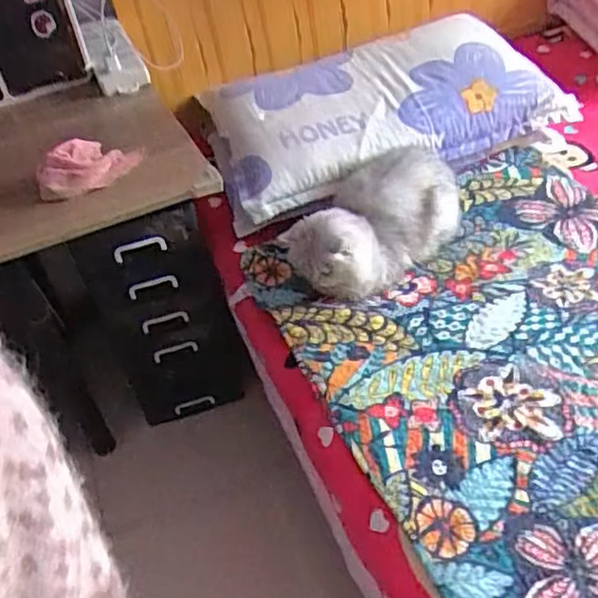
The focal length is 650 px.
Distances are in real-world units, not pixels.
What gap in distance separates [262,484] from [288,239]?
0.659 m

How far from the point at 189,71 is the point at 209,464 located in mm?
885

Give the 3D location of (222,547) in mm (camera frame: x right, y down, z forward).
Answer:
(-166, 543, 1403)

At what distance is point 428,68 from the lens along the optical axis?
132.4cm

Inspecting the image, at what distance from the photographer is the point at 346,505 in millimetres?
961

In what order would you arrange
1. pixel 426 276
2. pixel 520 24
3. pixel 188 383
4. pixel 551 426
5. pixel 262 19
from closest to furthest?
pixel 551 426 → pixel 426 276 → pixel 262 19 → pixel 188 383 → pixel 520 24

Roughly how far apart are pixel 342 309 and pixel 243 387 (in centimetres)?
48.9

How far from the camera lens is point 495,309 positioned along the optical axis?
1.115 m

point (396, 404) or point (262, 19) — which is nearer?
point (396, 404)

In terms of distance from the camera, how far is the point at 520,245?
123.1 cm

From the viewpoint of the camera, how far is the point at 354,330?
1.095m

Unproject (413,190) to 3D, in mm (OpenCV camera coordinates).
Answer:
(200, -190, 1135)

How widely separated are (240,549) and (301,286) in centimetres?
61.6

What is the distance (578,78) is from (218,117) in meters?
0.959

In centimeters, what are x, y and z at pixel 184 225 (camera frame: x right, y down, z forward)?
(-22.7, -14.6, 128.4)

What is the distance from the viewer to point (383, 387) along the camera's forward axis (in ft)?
3.327

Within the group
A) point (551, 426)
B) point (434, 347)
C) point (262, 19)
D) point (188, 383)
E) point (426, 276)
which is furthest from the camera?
point (188, 383)

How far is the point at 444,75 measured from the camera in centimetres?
130.7

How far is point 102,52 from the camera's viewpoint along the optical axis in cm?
116.4

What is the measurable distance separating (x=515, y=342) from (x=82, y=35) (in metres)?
0.920

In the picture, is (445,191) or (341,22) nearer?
(445,191)

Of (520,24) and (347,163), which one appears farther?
(520,24)

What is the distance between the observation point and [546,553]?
0.793 meters
